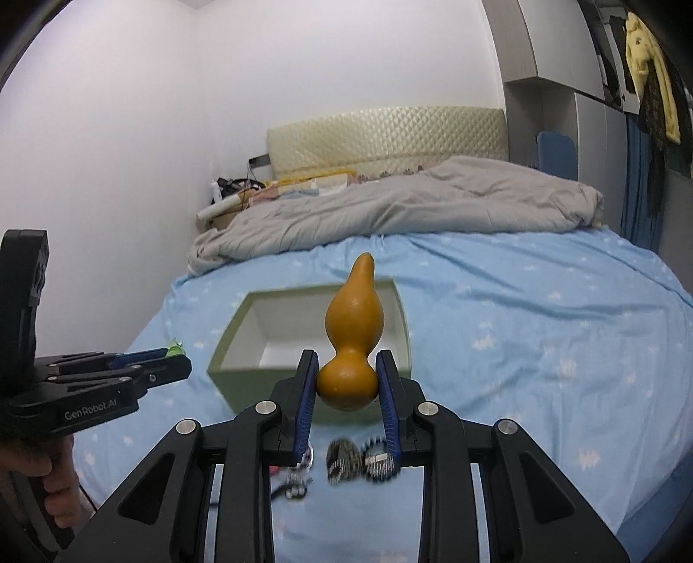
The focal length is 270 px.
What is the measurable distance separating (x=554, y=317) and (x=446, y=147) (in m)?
1.602

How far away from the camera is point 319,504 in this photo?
0.727 feet

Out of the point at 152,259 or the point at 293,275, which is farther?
the point at 152,259

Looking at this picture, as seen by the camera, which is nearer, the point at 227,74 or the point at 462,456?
the point at 462,456

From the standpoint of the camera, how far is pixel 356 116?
1544mm

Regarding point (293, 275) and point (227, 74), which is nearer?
point (293, 275)

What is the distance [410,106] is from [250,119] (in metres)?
1.173

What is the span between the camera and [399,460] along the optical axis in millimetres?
65

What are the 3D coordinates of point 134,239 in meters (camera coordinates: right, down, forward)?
(-1.019, -0.246, 0.986)

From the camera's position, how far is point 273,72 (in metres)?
1.433

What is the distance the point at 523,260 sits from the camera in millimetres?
574

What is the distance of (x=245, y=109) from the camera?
1575 millimetres

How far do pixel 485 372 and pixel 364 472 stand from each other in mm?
222

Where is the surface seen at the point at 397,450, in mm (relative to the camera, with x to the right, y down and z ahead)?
(16, 47, 66)

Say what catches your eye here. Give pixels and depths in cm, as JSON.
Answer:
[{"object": "headboard", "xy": [386, 139], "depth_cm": 160.0}, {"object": "gourd", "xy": [353, 338], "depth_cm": 11.8}]

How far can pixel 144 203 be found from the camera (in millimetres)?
1034

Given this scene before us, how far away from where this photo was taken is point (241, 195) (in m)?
1.624

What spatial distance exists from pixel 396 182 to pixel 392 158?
0.557 m
